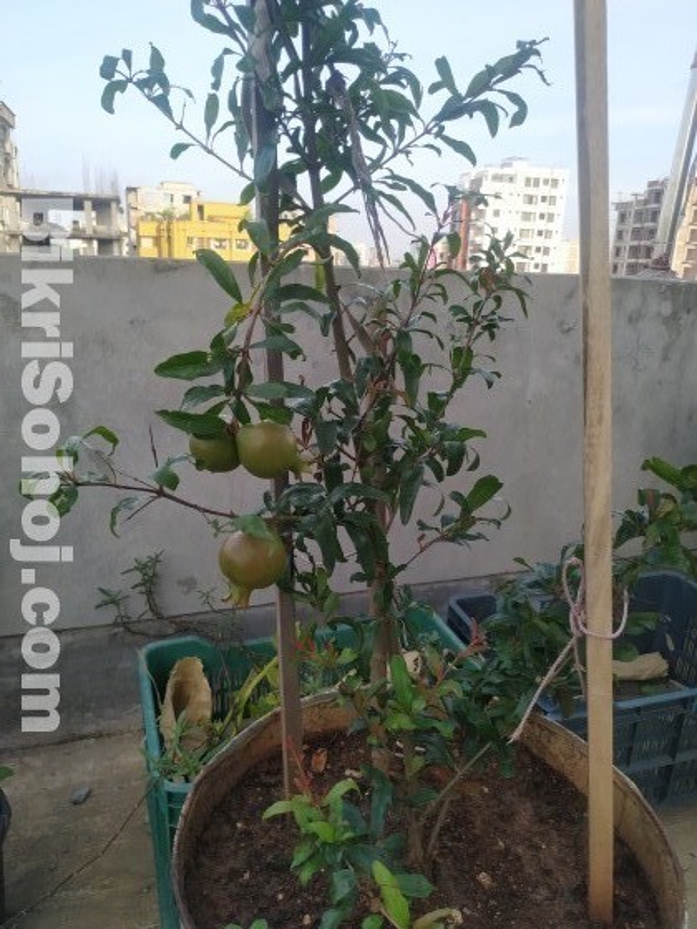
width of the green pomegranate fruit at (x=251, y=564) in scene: 7.4 cm.
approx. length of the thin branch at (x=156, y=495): 20.1 cm.
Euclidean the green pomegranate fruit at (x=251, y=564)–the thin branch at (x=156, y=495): 15.3 cm.
